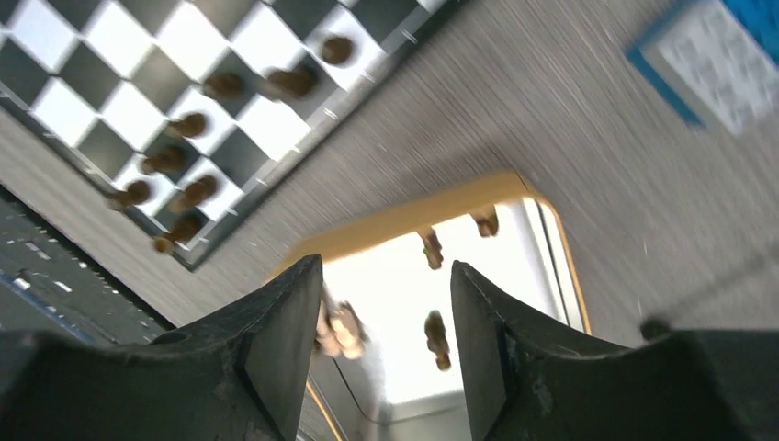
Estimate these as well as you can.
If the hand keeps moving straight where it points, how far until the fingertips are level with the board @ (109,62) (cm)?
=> 14.2
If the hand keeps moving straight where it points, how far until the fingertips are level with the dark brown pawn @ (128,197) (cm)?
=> 8.7
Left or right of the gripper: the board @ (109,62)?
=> left
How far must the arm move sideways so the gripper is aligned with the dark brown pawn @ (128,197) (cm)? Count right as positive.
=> -16.3
